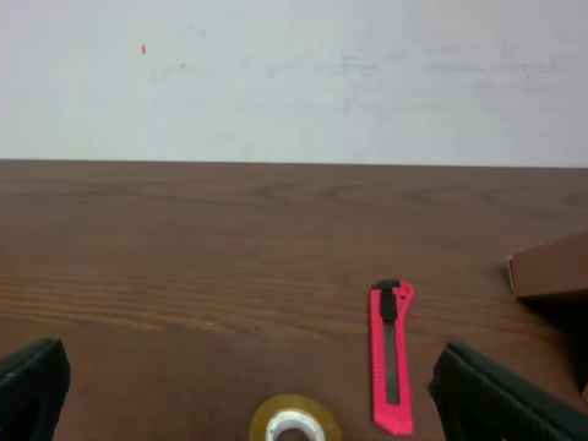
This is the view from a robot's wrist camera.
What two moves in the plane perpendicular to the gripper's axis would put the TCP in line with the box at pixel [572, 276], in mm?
Move 232 mm to the right and 86 mm down.
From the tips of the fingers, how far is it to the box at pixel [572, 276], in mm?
297 mm away.
